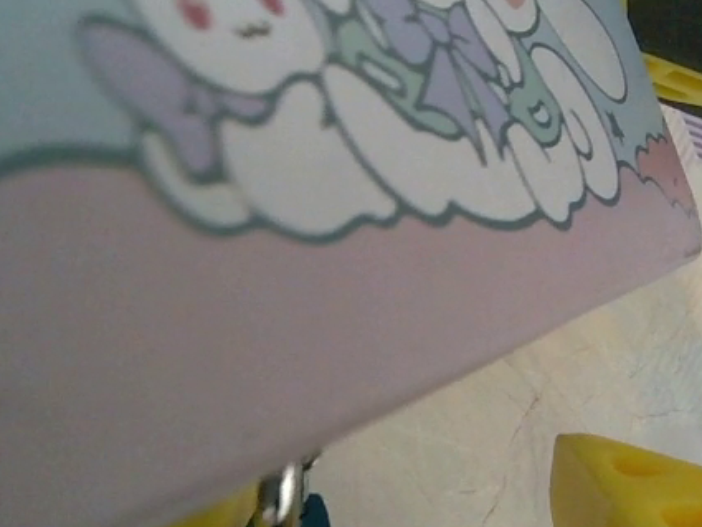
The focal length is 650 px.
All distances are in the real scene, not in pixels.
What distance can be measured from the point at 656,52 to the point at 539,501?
5.05 inches

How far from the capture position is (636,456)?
0.263 feet

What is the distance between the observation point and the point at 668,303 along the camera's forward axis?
13.85 inches

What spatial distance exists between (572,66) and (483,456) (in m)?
0.120

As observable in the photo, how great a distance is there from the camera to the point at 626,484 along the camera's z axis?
2.83 inches

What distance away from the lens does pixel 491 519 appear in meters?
0.169

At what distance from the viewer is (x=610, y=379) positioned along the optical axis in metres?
0.256

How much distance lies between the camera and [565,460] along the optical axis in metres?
0.085

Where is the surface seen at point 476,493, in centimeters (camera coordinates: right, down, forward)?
(3.2, 5.9, 16.7)

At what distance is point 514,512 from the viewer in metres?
0.178

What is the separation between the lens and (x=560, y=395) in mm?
219

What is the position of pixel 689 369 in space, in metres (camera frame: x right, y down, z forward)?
(0.185, 0.058, 0.344)

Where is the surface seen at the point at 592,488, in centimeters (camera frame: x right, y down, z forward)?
(2.8, 2.6, 7.4)

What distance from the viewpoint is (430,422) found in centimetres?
16.1
